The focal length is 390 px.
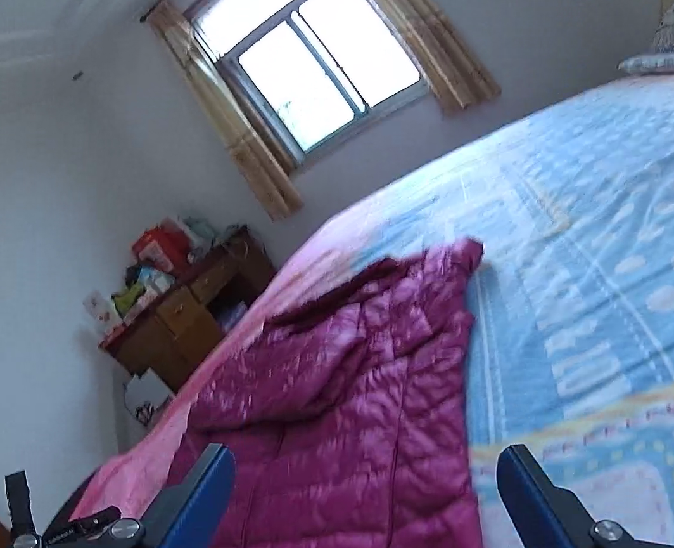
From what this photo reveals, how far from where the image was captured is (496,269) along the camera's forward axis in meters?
0.405

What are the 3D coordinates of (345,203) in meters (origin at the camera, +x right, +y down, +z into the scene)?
(0.051, -0.447, 2.459)

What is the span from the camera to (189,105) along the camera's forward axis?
2447 millimetres

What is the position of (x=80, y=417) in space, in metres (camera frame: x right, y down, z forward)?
(-1.376, 0.683, 1.633)

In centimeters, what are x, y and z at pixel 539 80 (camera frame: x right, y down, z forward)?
(108.6, -113.7, 177.8)

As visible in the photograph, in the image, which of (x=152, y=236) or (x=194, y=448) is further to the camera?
(x=152, y=236)

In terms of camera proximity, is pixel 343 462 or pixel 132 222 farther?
pixel 132 222

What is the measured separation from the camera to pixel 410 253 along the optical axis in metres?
0.607

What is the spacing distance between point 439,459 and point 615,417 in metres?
0.112

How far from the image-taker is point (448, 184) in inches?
35.60

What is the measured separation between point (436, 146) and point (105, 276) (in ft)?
7.117

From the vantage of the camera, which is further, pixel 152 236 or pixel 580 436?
pixel 152 236

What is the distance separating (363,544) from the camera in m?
0.191

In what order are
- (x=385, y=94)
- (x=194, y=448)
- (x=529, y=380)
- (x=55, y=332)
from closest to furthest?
(x=529, y=380) < (x=194, y=448) < (x=55, y=332) < (x=385, y=94)

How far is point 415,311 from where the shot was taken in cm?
39.3

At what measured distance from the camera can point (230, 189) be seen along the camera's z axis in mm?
2635

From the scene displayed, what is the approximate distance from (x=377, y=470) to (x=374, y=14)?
2.523 metres

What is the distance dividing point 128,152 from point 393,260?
297.6 cm

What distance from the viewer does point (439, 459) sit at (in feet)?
0.711

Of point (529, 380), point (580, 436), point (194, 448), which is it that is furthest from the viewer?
point (194, 448)

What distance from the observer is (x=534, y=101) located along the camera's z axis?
1840 millimetres

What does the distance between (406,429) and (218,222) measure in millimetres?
2718

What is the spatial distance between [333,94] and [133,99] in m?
1.561
